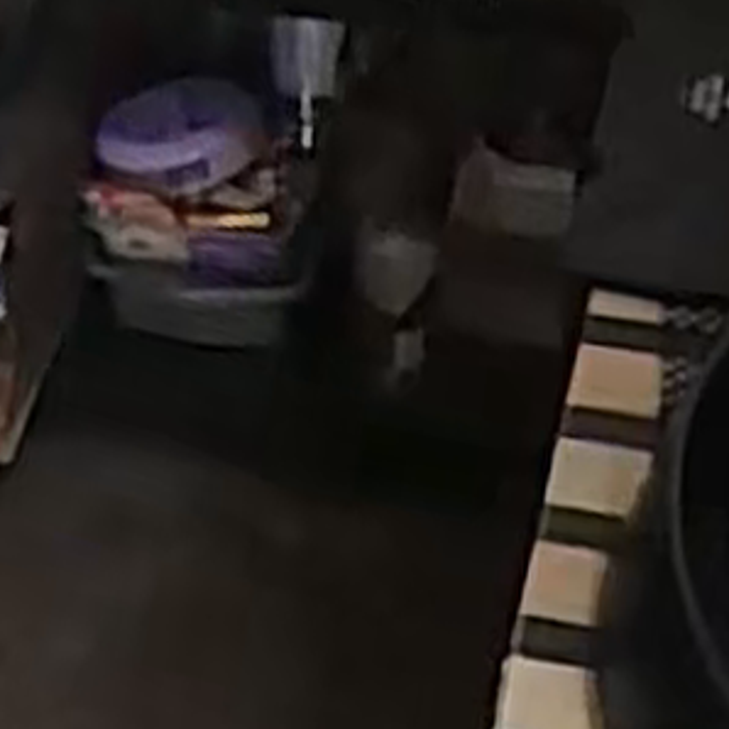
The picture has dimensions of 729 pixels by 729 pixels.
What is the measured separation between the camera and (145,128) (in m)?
1.593

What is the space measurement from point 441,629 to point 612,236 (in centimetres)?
104.6

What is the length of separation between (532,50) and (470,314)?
10.24 inches

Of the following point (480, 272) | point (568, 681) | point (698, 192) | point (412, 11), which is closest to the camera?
point (568, 681)

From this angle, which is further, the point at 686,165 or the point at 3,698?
the point at 3,698

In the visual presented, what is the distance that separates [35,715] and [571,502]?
46.00 inches

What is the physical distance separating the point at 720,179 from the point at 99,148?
1031 millimetres

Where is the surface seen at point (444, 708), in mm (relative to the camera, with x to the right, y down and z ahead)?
(66, 286, 1640)

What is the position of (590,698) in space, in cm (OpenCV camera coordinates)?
(6.1, 9.0, 53.3)

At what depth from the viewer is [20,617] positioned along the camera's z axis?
5.532 ft

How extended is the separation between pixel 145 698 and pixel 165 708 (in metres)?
0.019

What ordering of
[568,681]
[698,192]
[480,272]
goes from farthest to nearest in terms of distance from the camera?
1. [480,272]
2. [698,192]
3. [568,681]

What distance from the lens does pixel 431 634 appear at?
1.656 meters

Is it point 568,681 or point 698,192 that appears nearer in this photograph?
point 568,681

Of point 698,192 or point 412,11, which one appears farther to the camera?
point 412,11

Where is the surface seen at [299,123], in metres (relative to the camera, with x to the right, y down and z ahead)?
(-0.053, -0.199, 1.588)

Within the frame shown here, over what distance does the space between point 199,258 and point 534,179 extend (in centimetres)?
30.7

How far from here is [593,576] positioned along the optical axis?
564 mm

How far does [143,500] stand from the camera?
5.556 feet

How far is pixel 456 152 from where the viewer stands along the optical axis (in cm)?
152.0

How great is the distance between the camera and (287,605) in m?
1.677

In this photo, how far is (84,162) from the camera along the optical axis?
5.320 ft

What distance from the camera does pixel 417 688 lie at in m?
1.652
